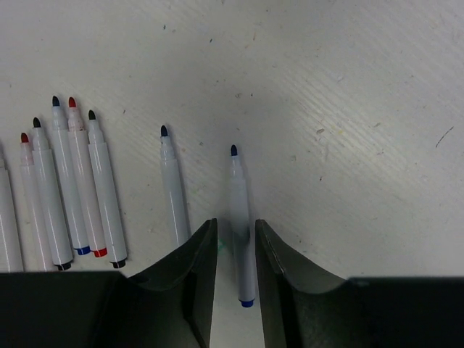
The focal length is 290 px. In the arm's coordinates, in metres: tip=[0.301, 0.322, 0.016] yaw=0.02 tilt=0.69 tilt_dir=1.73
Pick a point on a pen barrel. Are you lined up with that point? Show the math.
Pen barrel: at (105, 186)
Where the gripper would land if it went straight down: (236, 210)
Gap right in the image ≈ -0.072 m
Gap up in the image ≈ 0.012 m
Image right, in the arm's axes = (cos(yaw), sin(yaw)) = (cos(0.02), sin(0.02)) = (1.000, 0.020)
Image up, in the arm's axes = (-sin(yaw), cos(yaw)) = (-0.020, 1.000)
Move = gap right × image right + gap up × image up = -0.072 × (1.000, 0.020) + 0.012 × (-0.020, 1.000) = (-0.072, 0.011) m
Goal = tip + move = (0.301, 0.322) + (-0.072, 0.011) = (0.229, 0.333) m
Length of the move = √((-0.072)² + 0.011²) = 0.073 m
Lined up (within 0.02 m)? 0.073 ≥ 0.02, so no
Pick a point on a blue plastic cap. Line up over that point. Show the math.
Blue plastic cap: at (84, 250)
Where the gripper would land if it went straight down: (236, 210)
Gap right in the image ≈ -0.087 m
Gap up in the image ≈ -0.025 m
Image right, in the arm's axes = (cos(yaw), sin(yaw)) = (cos(0.02), sin(0.02)) = (1.000, 0.020)
Image up, in the arm's axes = (-sin(yaw), cos(yaw)) = (-0.020, 1.000)
Move = gap right × image right + gap up × image up = -0.087 × (1.000, 0.020) + (-0.025) × (-0.020, 1.000) = (-0.086, -0.027) m
Goal = tip + move = (0.301, 0.322) + (-0.086, -0.027) = (0.215, 0.295) m
Length of the move = √((-0.086)² + (-0.027)²) = 0.090 m
Lined up before moving (within 0.02 m)? 0.090 ≥ 0.02, so no
